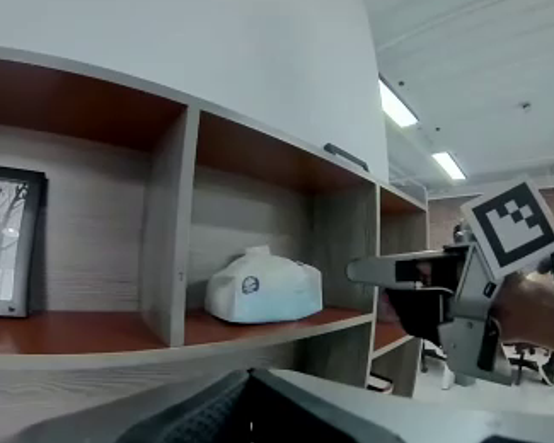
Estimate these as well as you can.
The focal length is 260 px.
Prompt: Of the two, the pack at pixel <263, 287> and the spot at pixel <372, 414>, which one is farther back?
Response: The pack at pixel <263, 287>

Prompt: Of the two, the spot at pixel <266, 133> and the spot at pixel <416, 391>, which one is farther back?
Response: The spot at pixel <416, 391>

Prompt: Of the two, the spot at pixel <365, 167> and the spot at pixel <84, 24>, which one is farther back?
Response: The spot at pixel <365, 167>

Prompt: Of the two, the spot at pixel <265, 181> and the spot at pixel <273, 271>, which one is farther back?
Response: The spot at pixel <265, 181>

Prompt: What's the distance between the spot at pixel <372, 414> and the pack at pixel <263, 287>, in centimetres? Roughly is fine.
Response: 21 cm

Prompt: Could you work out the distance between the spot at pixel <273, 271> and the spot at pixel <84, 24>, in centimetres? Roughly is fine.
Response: 41 cm

